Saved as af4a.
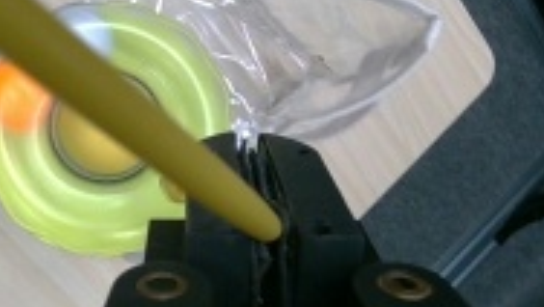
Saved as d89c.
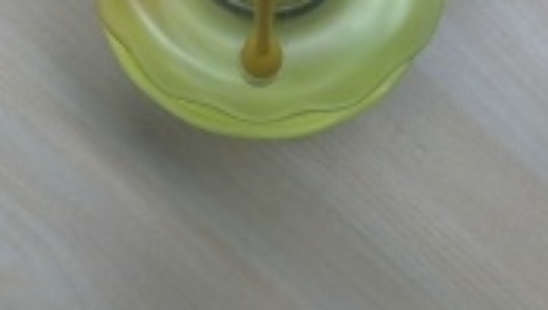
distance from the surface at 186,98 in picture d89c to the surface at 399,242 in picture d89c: 4 inches
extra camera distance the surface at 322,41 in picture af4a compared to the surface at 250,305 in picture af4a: 17 inches
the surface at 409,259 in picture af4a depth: 54 inches
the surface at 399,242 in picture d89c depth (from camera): 9 inches
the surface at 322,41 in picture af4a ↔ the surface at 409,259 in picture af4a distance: 37 inches
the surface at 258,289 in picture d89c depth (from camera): 8 inches
